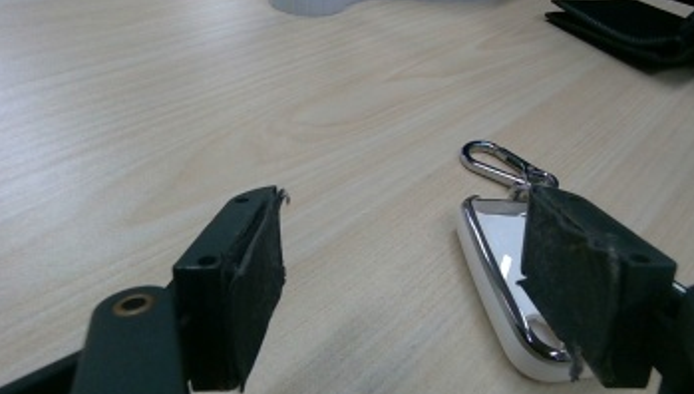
Tell me how far into the scene the key fob at (506, 253) sits, measured from the camera. In mm, please. 142
How far into the scene is the spot at pixel (394, 136), counting from the camera, in mm? 210
Quick one: depth of the spot at pixel (575, 267), in mm? 76
distance from camera to the spot at pixel (653, 213), in mm? 183
